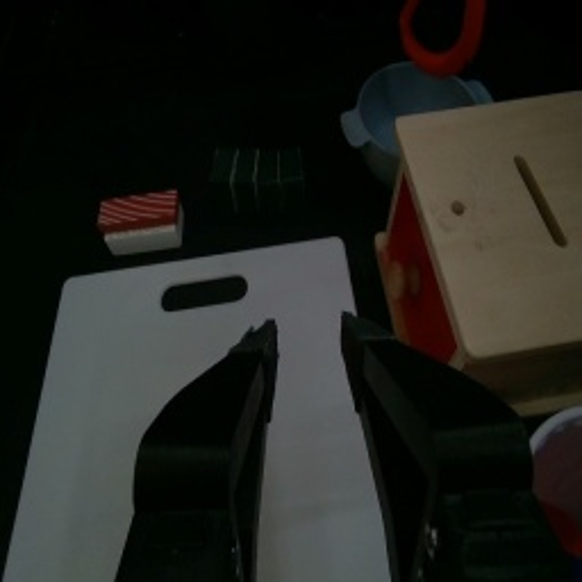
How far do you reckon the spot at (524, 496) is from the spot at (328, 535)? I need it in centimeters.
17.2 centimeters
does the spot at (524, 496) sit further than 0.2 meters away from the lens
no
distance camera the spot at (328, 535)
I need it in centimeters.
21.9 centimeters
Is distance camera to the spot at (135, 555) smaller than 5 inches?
yes
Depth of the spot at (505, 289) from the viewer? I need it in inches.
7.6 inches
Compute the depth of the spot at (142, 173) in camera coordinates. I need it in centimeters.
39.2 centimeters
